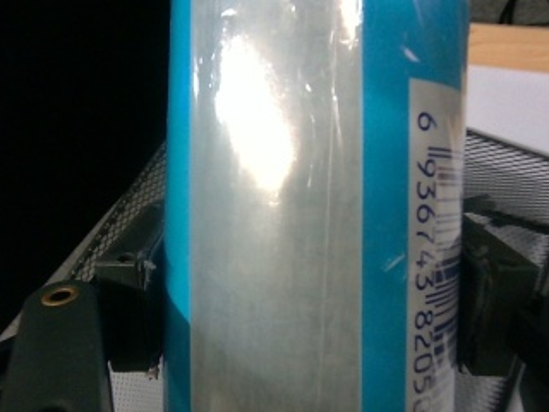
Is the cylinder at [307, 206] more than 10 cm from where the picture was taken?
no
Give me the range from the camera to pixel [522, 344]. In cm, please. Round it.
7
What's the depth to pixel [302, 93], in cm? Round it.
6
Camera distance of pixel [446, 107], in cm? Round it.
7
